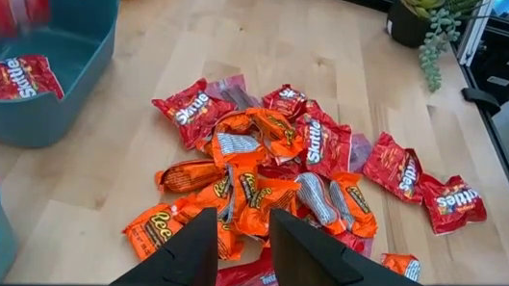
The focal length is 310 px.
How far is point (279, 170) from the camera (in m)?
0.33
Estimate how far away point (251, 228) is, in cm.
25.8
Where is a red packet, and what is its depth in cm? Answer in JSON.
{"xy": [453, 202], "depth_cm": 34.1}
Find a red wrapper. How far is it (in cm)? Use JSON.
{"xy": [19, 77], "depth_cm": 33.0}
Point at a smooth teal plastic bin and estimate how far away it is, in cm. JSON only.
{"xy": [28, 122], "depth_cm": 26.2}
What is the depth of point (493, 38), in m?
0.60
